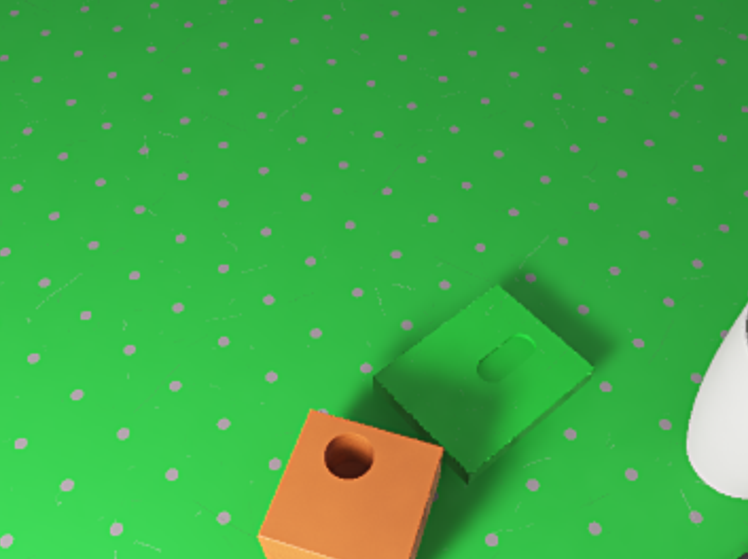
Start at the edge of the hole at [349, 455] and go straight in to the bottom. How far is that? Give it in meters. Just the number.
0.04
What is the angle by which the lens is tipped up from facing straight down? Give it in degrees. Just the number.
37
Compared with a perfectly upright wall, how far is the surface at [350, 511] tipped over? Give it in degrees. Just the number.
90
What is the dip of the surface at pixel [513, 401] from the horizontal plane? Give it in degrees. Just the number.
0
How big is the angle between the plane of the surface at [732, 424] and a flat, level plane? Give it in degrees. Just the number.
87
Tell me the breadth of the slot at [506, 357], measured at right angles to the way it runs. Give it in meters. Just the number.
0.02
